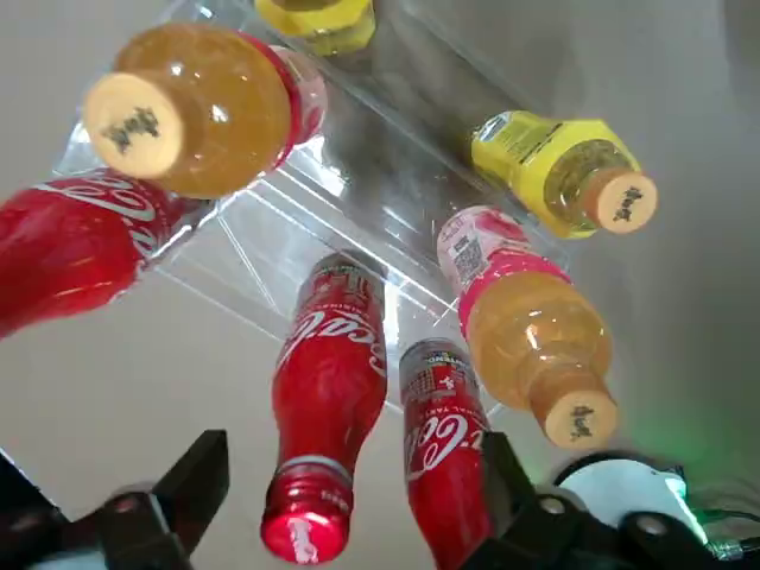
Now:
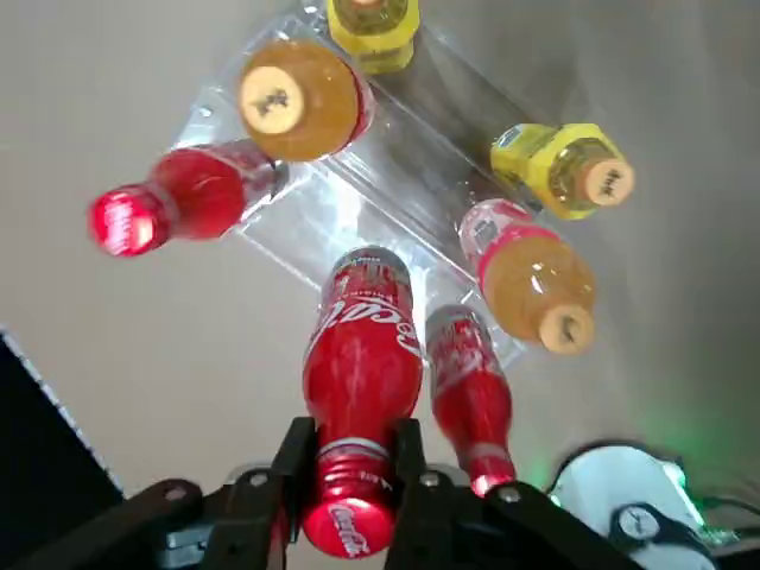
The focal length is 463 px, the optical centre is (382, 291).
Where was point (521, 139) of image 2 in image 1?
[509, 132]
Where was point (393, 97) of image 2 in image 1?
[350, 86]
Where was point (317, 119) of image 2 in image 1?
[225, 139]
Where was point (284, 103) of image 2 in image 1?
[153, 131]
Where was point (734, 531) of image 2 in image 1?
[740, 543]
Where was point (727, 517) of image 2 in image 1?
[733, 529]
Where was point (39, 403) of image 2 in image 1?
out of view
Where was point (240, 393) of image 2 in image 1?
[200, 421]
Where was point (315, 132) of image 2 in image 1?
[222, 158]
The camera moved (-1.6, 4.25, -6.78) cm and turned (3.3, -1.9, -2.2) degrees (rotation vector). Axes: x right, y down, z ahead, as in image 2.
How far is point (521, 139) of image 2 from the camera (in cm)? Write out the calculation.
Same point in image 1: (509, 132)
Lens distortion: small
Without the rotation = (509, 132) rotated by (-3.3, 1.9, 2.2) degrees = (529, 165)
Parallax in y = 165 - 139 = 26 px
Pixels from centre = 165 - 291 = -126 px
Depth = (focal length * move down - pixels from centre * move ahead) / parallax = (463 * 4.25 - (-126) * (-6.78)) / 26 = (1967.75 - 854.28) / 26 = 1113.47 / 26 = 42.8 cm
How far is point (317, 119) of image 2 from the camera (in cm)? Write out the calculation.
Same point in image 1: (225, 139)
Lens distortion: small
Without the rotation = (225, 139) rotated by (-3.3, 1.9, 2.2) degrees = (250, 164)
Parallax in x = 250 - 317 = -67 px
Pixels from centre = 250 - 382 = -132 px
Depth = (focal length * move right - pixels from centre * move ahead) / parallax = (463 * (-1.6) - (-132) * (-6.78)) / (-67) = (-740.8 - 894.96) / (-67) = -1635.76 / (-67) = 24.4 cm
